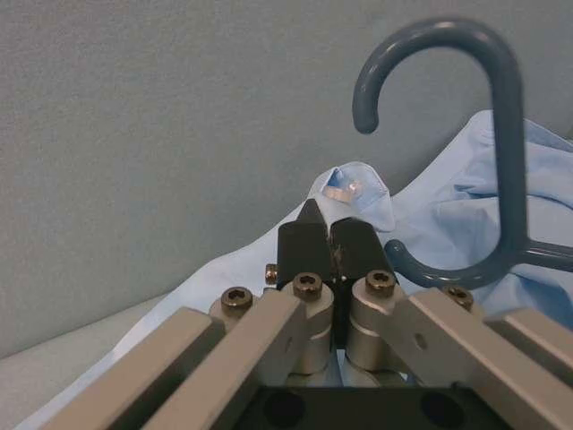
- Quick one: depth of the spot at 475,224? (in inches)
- 10.0 inches
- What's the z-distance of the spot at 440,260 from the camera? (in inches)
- 10.1 inches
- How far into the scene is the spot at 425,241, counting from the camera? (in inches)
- 10.6 inches
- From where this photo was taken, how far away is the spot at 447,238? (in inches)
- 10.5 inches
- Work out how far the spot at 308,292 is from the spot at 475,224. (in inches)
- 7.2 inches
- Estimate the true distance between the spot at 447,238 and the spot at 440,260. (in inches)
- 0.8 inches
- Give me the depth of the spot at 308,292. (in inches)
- 4.9 inches
